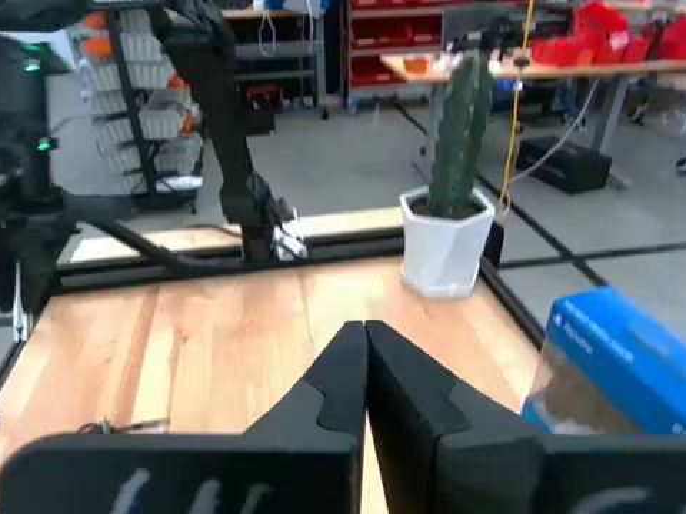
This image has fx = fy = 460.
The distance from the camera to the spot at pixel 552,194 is 280.3 cm.
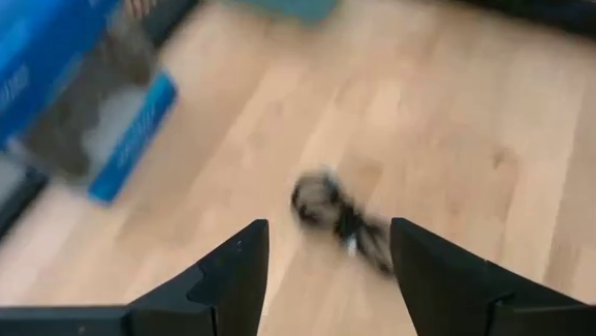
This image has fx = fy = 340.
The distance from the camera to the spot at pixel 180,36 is 48.2 cm.
